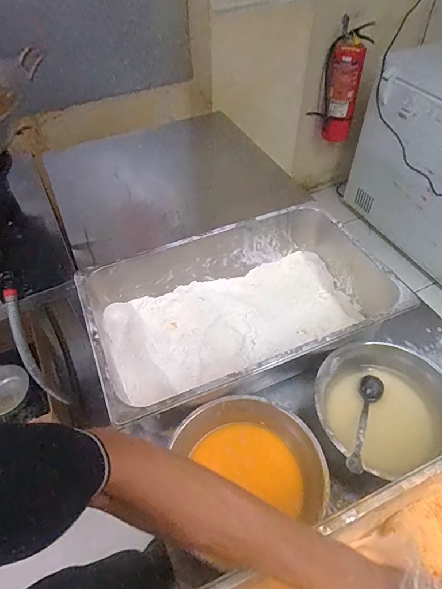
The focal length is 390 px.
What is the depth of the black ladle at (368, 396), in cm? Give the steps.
Edges: (373, 375), (356, 474)
Actual size ≈ 15.7 cm
Size in pixels = √((373 − 356)² + (474 − 375)²) = 100 px
Distance = focal length × actual size ÷ size in pixels = 390 × 15.7 ÷ 100 = 61.2 cm
